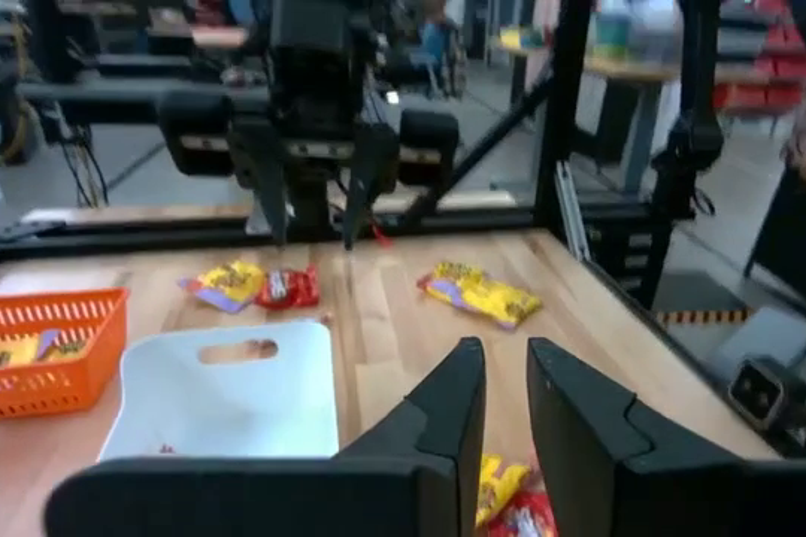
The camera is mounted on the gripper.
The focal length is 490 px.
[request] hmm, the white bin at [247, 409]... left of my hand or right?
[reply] left
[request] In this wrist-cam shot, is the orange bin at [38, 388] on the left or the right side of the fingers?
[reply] left
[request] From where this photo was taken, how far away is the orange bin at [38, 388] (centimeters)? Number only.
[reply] 36.0
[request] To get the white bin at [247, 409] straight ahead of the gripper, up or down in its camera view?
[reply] down
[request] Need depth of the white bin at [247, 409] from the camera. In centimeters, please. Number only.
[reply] 38.4
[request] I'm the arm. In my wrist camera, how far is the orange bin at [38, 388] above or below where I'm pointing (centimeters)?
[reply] down: 14.9
